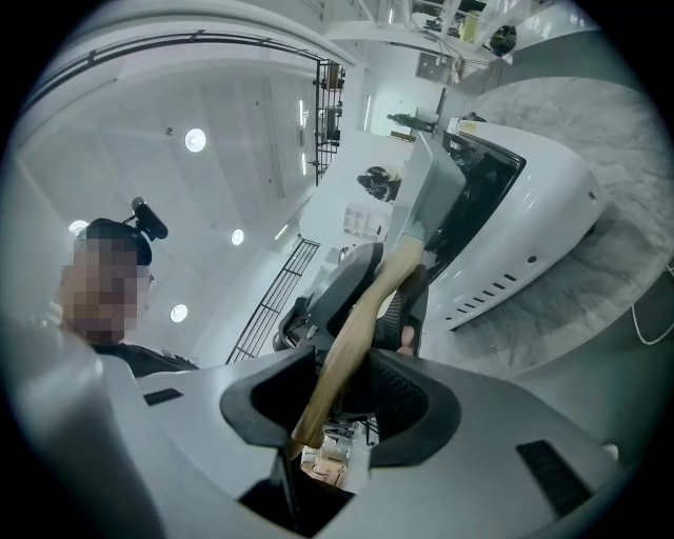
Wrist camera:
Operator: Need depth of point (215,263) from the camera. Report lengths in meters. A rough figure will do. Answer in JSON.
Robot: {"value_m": 3.9}
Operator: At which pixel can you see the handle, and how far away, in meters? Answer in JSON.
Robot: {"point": [353, 327], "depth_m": 0.1}
